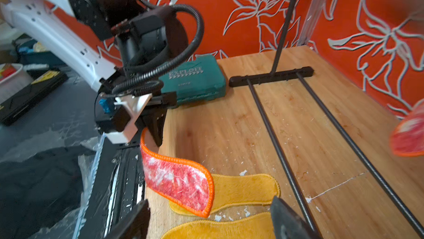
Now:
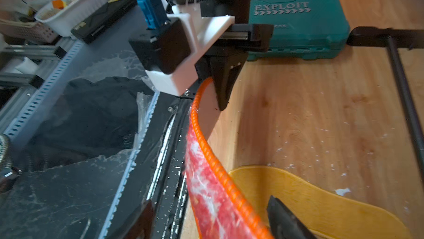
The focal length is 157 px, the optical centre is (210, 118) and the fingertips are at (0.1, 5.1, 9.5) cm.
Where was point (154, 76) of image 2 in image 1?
[111, 135]
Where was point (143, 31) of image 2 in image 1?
[103, 114]
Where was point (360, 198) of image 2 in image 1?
[252, 173]
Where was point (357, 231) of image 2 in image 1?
[253, 192]
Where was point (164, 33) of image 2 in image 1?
[116, 113]
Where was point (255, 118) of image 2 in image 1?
[184, 146]
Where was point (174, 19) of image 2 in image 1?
[119, 105]
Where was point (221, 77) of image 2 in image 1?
[152, 126]
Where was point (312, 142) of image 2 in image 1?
[221, 150]
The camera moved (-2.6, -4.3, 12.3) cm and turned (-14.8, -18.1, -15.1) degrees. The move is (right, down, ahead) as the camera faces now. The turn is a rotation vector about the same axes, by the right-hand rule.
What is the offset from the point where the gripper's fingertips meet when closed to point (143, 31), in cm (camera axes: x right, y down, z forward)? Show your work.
Match in image 1: (103, 114)
Lens distortion: small, but non-square pixels can throw off triangulation
Estimated depth ≈ 10.3 cm
Right of the camera ≈ -4.4 cm
Down from the camera ≈ -5.3 cm
From the fingertips = (right, down, depth) − fingertips = (-4.4, -5.3, 10.3) − (0.1, 5.1, 9.5) = (-4.5, -10.4, 0.8) cm
Would closing now pinch that exact spot? no
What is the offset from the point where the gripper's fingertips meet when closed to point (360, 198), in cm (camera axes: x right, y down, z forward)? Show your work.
Match in image 1: (252, 173)
Lens distortion: small
With the camera's turn undone = (252, 173) rotated by (14.8, 18.1, 15.1) degrees = (294, 151)
Parallax in x = 294 − 360 = -66 px
Pixels from centre = 294 − 210 = 84 px
Depth = (focal length × move right − pixels from centre × move ahead) / parallax = (157 × (-2.6) − 84 × 12.3) / (-66) = (-408.2 − 1033.2) / (-66) = -1441.4 / (-66) = 21.8 cm
Right of the camera ≈ 20.9 cm
Down from the camera ≈ 10.4 cm
From the fingertips = (right, down, depth) − fingertips = (20.9, 10.4, 21.8) − (0.1, 5.1, 9.5) = (20.8, 5.3, 12.3) cm
Would closing now pinch that exact spot? no
